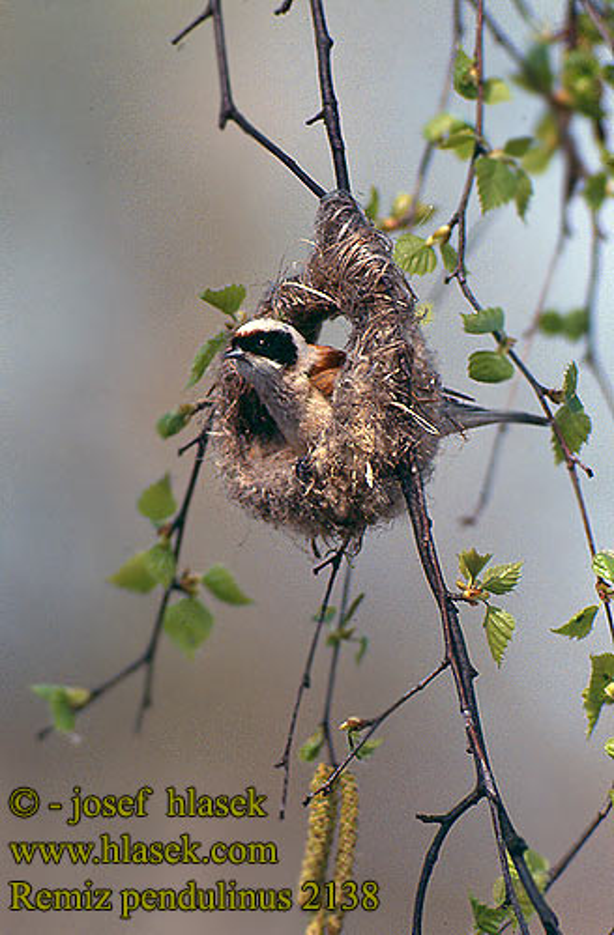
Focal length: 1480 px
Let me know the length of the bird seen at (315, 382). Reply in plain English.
It's about 4.4 in long.
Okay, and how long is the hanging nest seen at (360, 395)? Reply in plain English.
I'd put the hanging nest seen at (360, 395) at 3.9 in.
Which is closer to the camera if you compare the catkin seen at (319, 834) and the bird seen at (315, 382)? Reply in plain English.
The catkin is nearer.
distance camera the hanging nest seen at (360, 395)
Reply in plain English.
Around 18.0 in.
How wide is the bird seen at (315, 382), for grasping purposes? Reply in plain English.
It measures about 1.5 in.
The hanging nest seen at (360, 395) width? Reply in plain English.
It measures about 2.8 in.
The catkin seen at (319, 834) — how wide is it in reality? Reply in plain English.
Looks like 0.3 in.
